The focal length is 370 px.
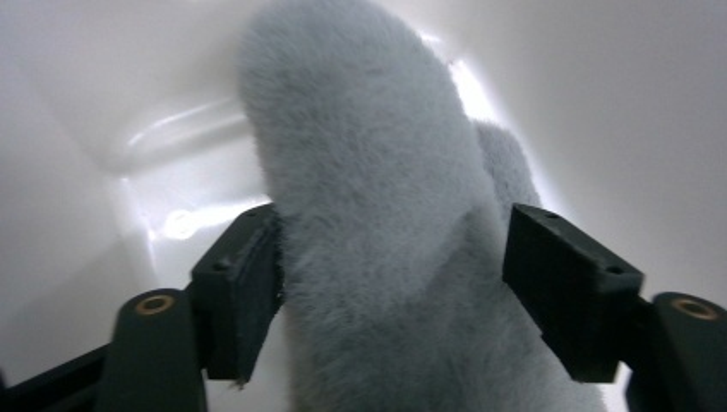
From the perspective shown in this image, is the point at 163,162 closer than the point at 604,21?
No

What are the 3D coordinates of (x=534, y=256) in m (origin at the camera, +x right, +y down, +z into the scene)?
(0.043, 0.013, 0.094)

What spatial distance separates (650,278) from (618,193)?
0.041 metres

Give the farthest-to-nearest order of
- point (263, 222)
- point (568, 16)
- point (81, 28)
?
1. point (568, 16)
2. point (81, 28)
3. point (263, 222)

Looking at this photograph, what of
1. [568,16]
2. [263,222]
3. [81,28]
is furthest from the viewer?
[568,16]

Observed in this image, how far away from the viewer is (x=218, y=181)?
0.165m

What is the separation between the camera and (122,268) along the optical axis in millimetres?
145

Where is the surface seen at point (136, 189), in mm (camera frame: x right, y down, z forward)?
(-98, -7, 159)

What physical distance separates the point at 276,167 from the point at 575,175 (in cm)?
14.1

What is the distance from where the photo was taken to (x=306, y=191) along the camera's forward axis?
105mm

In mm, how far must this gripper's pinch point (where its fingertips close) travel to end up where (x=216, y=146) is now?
100

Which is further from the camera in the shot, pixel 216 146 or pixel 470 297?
pixel 216 146

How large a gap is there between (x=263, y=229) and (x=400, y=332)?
0.141 feet

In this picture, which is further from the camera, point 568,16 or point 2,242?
point 568,16

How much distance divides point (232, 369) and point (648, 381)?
7.7cm

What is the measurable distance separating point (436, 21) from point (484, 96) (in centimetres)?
4.5

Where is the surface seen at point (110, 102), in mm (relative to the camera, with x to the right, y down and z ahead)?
(-100, -41, 146)

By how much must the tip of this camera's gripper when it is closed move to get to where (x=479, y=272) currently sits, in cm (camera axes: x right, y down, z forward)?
(2.6, 1.3, 0.2)

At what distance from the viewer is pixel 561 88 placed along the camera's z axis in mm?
163

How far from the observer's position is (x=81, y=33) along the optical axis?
121mm

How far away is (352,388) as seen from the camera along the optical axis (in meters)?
0.088

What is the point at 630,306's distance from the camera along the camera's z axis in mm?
74

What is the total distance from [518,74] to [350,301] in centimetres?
14.5

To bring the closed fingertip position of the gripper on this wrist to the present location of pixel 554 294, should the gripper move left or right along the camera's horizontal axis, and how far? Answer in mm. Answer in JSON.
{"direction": "right", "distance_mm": 35}

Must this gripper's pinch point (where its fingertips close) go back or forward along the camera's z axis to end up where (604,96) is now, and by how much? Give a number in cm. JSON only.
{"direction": "forward", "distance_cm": 3.4}

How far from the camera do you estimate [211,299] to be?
70mm

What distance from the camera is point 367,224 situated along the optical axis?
104 millimetres
